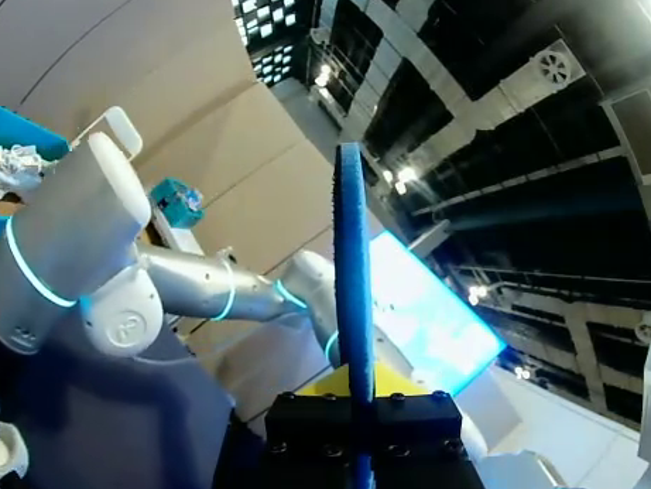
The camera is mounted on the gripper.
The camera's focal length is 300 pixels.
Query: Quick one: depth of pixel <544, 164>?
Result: 3.68 m
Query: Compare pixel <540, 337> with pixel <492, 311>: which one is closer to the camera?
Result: Pixel <540, 337>
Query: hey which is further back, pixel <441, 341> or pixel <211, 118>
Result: Pixel <211, 118>
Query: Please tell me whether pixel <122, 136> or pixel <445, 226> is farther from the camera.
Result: Pixel <445, 226>
